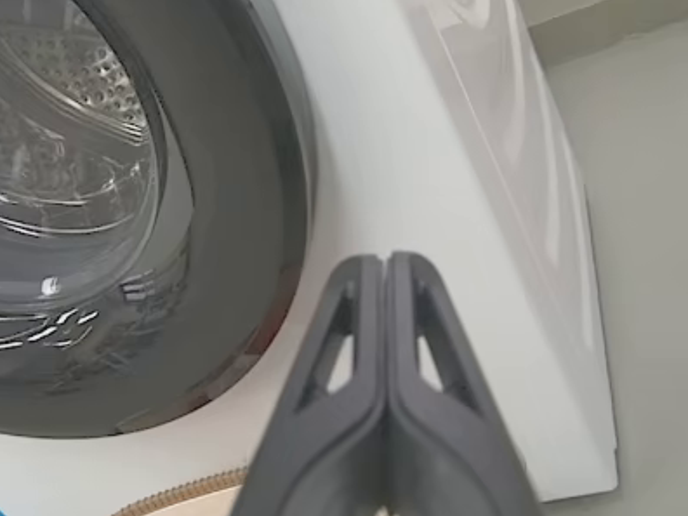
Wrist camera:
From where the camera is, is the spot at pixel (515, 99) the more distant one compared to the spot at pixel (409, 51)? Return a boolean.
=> True
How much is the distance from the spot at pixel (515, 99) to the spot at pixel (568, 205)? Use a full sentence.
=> The Euclidean distance from the spot at pixel (515, 99) to the spot at pixel (568, 205) measures 14.8 centimetres.
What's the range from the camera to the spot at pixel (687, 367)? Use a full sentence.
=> The camera is separated from the spot at pixel (687, 367) by 70.3 centimetres.
